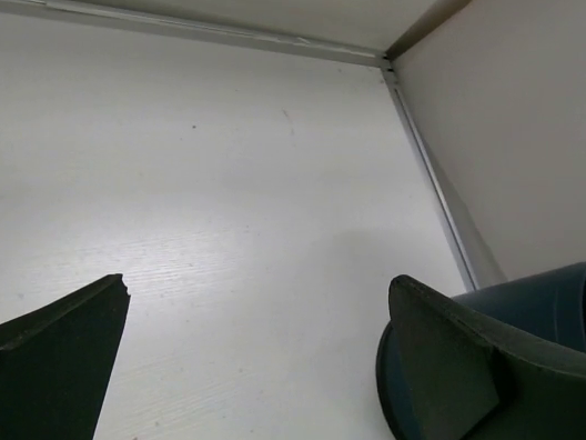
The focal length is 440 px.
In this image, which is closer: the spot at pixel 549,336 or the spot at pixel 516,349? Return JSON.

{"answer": "spot at pixel 516,349"}

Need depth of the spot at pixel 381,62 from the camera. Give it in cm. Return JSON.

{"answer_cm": 87.9}

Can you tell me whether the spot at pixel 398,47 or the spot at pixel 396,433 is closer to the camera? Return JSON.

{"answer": "spot at pixel 396,433"}

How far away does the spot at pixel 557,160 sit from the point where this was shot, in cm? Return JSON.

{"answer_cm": 71.1}

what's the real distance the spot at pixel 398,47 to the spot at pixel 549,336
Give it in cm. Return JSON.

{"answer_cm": 67.5}

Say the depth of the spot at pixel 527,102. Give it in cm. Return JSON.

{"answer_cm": 73.8}

